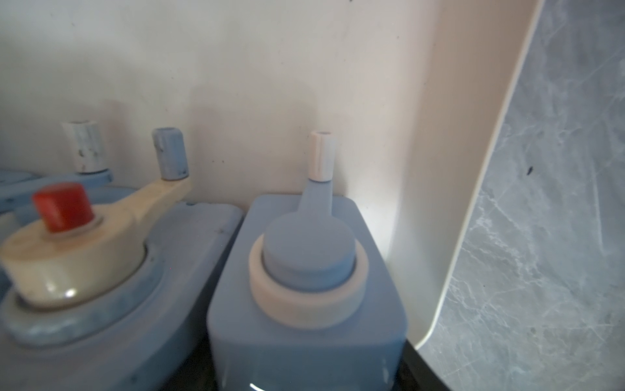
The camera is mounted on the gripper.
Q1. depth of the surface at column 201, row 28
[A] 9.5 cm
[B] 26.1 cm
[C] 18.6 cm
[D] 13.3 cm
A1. [A]

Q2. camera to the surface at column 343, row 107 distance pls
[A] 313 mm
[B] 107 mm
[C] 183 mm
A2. [B]

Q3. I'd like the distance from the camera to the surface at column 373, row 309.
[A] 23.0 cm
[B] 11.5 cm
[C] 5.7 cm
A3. [C]

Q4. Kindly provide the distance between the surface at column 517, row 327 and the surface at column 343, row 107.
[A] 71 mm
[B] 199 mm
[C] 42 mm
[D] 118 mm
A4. [B]

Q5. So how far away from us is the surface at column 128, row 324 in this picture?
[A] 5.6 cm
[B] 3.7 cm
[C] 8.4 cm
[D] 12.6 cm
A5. [A]

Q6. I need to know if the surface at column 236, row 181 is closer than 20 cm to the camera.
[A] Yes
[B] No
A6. [A]

